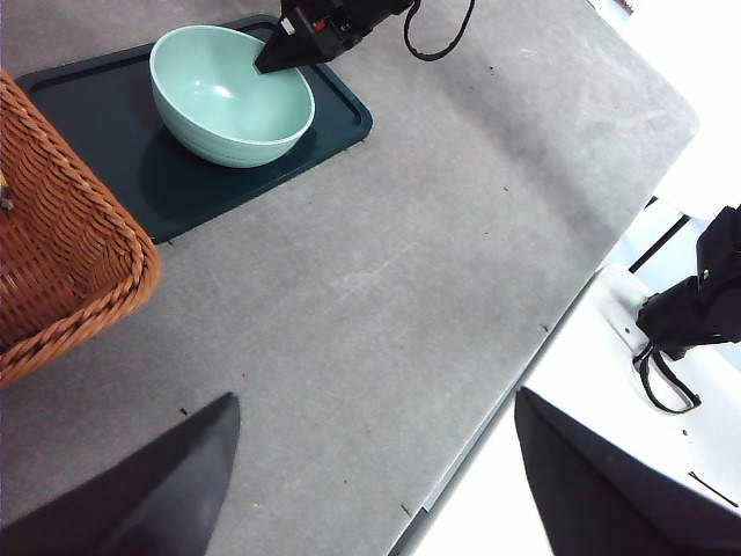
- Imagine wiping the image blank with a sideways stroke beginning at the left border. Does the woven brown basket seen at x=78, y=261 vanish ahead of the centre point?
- Yes.
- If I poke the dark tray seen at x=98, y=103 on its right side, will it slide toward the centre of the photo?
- No.
